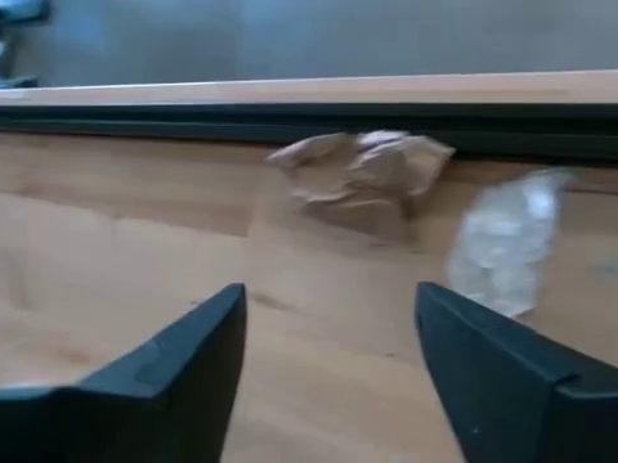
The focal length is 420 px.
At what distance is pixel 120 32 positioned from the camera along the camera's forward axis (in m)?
1.466

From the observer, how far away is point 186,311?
256mm

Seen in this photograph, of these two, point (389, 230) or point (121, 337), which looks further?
point (121, 337)

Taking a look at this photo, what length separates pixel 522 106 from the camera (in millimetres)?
177

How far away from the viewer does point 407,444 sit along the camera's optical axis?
0.191m

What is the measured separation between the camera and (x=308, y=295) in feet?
0.730

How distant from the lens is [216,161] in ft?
0.861

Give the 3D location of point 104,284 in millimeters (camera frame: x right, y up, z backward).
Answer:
(-145, -38, -290)

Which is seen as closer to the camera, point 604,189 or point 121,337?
point 604,189

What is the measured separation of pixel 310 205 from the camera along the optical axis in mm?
216

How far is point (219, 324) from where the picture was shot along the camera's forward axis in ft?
0.257

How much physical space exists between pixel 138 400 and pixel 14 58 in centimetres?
226.7

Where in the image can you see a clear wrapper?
(509, 245)

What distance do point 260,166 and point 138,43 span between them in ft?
4.674

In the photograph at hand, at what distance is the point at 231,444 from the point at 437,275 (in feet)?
0.479

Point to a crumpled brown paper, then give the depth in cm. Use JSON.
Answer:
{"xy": [365, 174], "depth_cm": 19.5}

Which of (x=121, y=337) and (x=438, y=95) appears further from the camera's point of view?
(x=121, y=337)

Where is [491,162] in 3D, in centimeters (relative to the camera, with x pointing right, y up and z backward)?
(8.3, 3.2, -19.3)

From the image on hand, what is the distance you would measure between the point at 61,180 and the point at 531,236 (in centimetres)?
33.3
